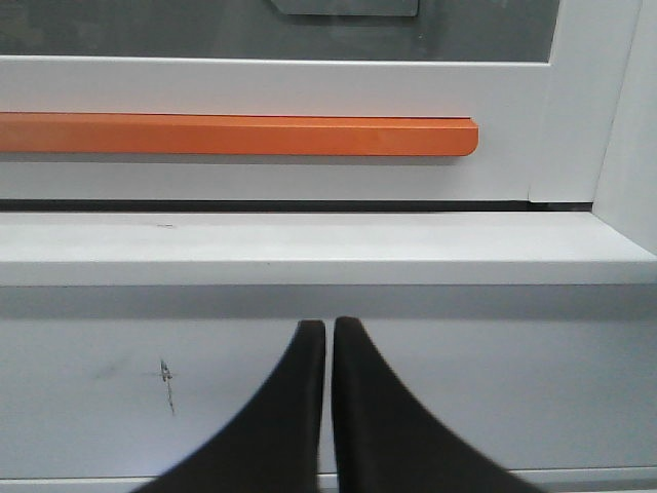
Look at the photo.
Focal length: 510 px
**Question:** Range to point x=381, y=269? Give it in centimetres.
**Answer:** 34.4 cm.

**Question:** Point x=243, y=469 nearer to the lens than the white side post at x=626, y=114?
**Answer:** Yes.

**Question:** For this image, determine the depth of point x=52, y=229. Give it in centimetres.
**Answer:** 34.9 cm.

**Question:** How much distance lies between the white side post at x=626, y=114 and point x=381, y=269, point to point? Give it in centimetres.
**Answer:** 20.5 cm.

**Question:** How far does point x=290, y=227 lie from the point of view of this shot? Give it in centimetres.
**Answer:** 36.6 cm.

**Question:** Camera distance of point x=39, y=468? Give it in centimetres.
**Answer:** 40.6 cm.

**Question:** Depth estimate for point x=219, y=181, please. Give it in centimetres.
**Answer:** 37.2 cm.

